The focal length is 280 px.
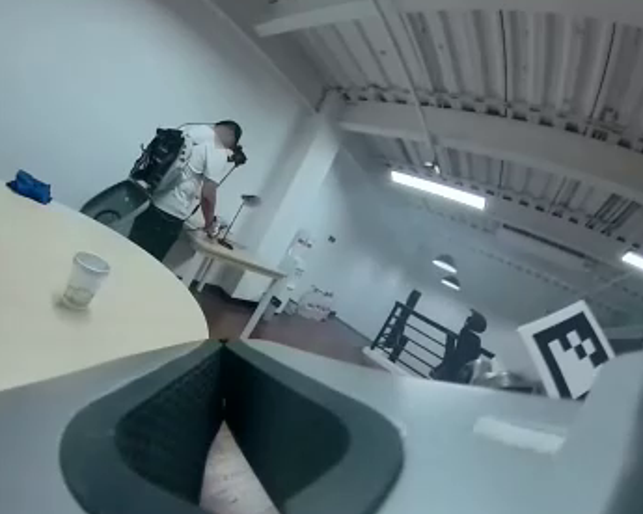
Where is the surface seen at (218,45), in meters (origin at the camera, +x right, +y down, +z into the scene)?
(-0.762, -1.798, 1.863)

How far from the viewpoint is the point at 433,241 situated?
18.616ft

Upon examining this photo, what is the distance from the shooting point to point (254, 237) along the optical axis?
3.02 meters

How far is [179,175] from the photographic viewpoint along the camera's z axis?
1443 mm

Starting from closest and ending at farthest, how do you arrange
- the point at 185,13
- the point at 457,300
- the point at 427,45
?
1. the point at 185,13
2. the point at 427,45
3. the point at 457,300

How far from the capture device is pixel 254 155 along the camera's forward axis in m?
2.70

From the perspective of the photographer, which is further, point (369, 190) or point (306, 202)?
point (369, 190)

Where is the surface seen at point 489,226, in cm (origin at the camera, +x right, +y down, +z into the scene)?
(299.9, -45.5, 501.4)

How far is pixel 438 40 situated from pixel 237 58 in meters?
1.70

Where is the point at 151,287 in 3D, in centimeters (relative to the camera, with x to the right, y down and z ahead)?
(-44.9, 9.8, 67.5)

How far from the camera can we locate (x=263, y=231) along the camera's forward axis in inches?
118.44

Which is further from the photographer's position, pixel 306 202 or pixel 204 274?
pixel 306 202

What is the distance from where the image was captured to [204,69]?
6.125 ft

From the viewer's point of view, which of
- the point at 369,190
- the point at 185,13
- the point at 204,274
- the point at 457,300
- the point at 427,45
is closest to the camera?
the point at 185,13

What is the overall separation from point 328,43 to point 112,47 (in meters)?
1.96

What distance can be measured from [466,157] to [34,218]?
4.08m

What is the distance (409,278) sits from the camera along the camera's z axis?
602.9 centimetres

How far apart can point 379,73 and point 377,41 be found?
0.44 m

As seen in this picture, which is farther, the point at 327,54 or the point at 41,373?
the point at 327,54

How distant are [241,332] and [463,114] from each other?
2953 mm

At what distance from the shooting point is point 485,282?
5406 millimetres

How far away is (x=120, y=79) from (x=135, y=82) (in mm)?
120

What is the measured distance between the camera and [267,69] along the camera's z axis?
2.37 meters
